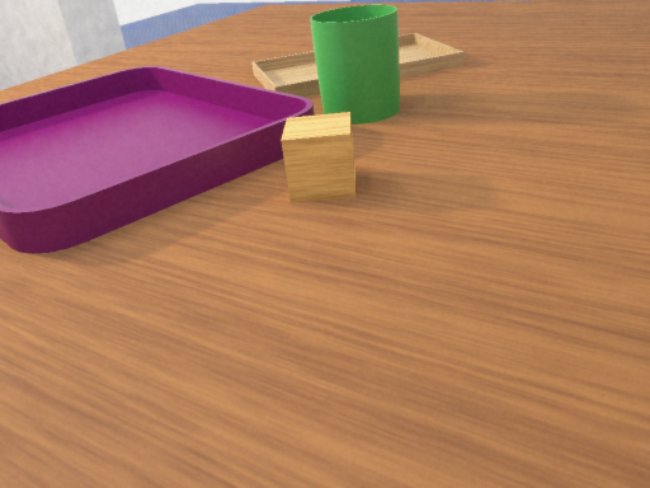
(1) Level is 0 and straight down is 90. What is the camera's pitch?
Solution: 29 deg
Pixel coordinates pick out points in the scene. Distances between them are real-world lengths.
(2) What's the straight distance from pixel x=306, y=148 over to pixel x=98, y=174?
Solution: 7.5 inches
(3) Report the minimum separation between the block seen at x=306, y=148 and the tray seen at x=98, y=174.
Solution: 1.4 inches
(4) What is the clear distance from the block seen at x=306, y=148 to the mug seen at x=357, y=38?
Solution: 3.9 inches
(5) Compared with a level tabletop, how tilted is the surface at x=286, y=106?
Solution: 90 deg
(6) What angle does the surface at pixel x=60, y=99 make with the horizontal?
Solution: 90 deg
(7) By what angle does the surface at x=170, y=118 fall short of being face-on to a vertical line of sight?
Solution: 0 deg
